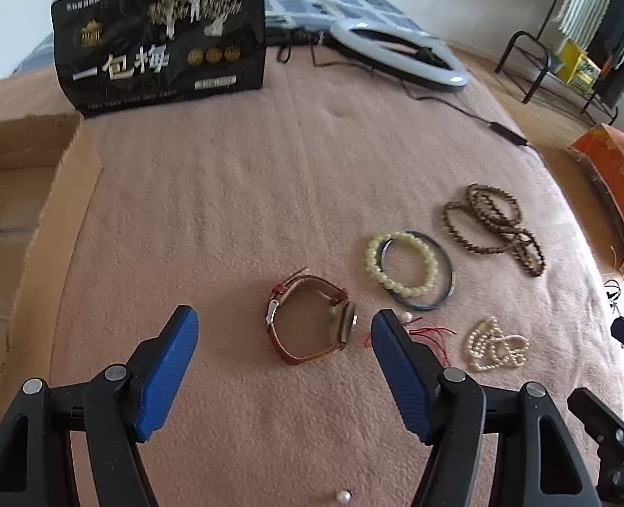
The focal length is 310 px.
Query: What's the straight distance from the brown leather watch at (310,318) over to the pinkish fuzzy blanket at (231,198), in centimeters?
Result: The vector from the brown leather watch at (310,318) to the pinkish fuzzy blanket at (231,198) has a length of 11.4 cm.
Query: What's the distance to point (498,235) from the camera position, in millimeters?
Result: The range from the camera to point (498,235) is 277 mm.
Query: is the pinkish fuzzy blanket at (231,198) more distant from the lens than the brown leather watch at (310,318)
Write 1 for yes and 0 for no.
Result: 1
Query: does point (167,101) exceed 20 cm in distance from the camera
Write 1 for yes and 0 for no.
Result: 1
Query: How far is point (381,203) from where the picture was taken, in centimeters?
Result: The distance from the camera to point (381,203) is 26.6 cm.
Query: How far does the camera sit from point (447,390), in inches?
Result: Point (447,390) has a depth from the camera of 2.8 in.
